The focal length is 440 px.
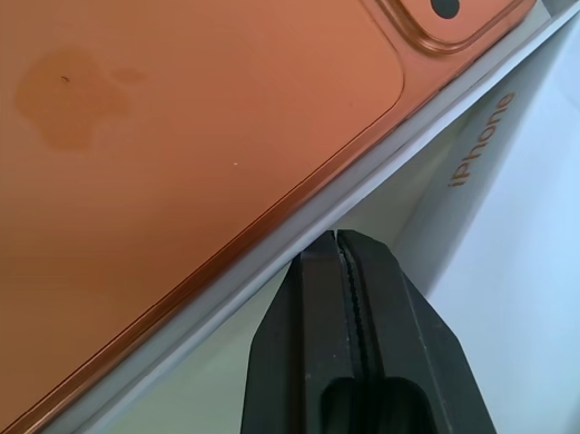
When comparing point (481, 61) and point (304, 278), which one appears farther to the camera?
point (481, 61)

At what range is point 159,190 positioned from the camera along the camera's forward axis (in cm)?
8.3

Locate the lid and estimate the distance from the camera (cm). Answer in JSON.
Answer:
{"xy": [569, 217], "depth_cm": 11.4}

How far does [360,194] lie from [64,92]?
0.060 m

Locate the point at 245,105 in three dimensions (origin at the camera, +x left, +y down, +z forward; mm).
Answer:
(9, -23, 88)

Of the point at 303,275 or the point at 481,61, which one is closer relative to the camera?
the point at 303,275

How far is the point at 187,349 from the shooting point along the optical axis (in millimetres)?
82

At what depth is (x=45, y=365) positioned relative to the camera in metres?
0.077

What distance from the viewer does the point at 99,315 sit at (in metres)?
0.080

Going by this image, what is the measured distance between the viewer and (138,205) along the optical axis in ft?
0.270

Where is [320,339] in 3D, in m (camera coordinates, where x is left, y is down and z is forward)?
(-0.004, 0.017, 0.062)

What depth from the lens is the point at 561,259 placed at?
0.113 m

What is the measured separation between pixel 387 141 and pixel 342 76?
1.7 centimetres

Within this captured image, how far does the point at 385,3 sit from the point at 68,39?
67 mm

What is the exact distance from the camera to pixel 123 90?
0.083 metres

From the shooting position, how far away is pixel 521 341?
0.109 metres
